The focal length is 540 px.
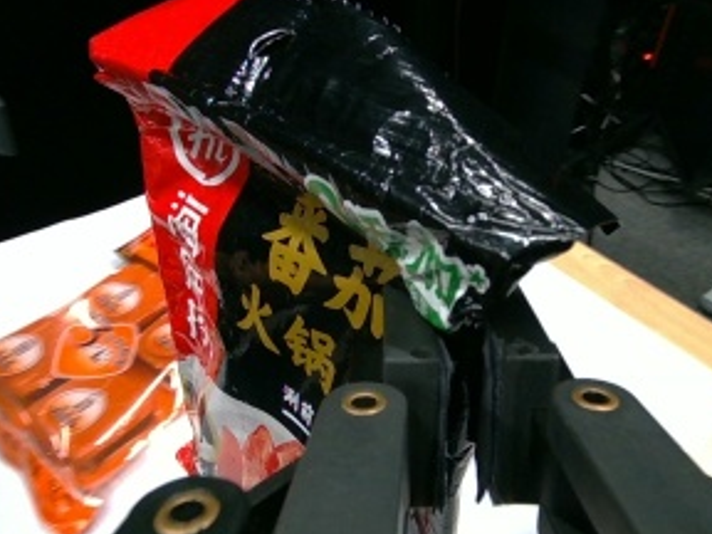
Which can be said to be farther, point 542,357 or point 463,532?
point 463,532

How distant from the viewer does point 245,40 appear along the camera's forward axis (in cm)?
11.3

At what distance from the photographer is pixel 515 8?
1406 millimetres

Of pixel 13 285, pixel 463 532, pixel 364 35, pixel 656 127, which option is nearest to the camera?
pixel 364 35

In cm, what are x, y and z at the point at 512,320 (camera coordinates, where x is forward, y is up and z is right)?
(8.2, -0.8, 2.4)

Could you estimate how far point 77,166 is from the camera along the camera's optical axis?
1.18m

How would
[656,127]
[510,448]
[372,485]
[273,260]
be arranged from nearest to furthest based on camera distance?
[372,485] → [510,448] → [273,260] → [656,127]

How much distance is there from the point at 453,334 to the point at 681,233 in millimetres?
1794

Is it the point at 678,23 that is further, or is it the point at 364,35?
the point at 678,23

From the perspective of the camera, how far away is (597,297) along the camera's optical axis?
1.500 ft

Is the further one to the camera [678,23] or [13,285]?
[678,23]

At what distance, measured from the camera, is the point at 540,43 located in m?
1.46

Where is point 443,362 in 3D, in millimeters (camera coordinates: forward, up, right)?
(75, -13, 12)

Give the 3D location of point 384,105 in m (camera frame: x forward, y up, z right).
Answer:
(0.093, 0.028, 0.005)

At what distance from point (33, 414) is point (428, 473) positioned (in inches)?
14.10

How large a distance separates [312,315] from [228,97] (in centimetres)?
4.8

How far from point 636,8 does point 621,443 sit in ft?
6.58

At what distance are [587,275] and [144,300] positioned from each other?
38.6cm

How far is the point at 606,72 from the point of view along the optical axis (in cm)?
164.7

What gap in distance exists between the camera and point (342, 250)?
106mm

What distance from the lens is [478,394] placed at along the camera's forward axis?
83 mm

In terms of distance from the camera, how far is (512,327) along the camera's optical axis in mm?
80

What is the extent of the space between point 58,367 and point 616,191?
69.28 inches
